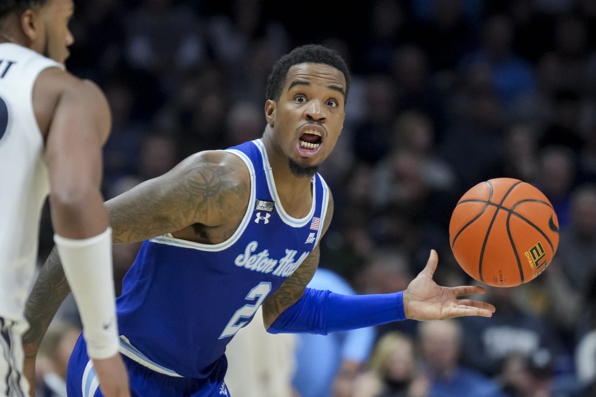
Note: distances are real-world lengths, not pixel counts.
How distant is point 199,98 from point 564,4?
17.1ft

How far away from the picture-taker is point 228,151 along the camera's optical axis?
713cm

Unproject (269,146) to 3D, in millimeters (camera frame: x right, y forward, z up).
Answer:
(-126, 7539, 230)

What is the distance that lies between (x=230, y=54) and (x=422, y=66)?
88.6 inches

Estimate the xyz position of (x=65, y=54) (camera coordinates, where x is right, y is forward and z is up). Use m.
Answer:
(-0.71, 5.18, 0.44)

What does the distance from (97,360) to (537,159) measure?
1350cm

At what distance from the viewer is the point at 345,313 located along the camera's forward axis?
8.10 m

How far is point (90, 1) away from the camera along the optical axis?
19.7 metres

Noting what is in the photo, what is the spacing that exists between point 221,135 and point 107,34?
2321 millimetres

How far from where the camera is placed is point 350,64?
20172mm

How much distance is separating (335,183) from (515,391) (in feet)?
14.9

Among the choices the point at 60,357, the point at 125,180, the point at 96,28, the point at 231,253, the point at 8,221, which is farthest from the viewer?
the point at 96,28

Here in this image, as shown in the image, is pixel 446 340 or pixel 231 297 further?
pixel 446 340

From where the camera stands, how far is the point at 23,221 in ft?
15.8

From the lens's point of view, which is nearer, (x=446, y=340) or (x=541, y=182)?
(x=446, y=340)

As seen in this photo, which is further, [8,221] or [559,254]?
[559,254]

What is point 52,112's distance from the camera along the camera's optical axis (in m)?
4.71

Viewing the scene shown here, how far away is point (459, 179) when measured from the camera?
1827 centimetres

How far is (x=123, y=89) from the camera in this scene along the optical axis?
18.5m

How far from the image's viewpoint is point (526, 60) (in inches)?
816

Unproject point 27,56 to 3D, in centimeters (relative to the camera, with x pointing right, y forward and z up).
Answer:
(-76, 483, 40)

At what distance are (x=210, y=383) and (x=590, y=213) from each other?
9.15 metres

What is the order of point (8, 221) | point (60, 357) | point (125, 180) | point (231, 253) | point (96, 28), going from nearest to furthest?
point (8, 221), point (231, 253), point (60, 357), point (125, 180), point (96, 28)
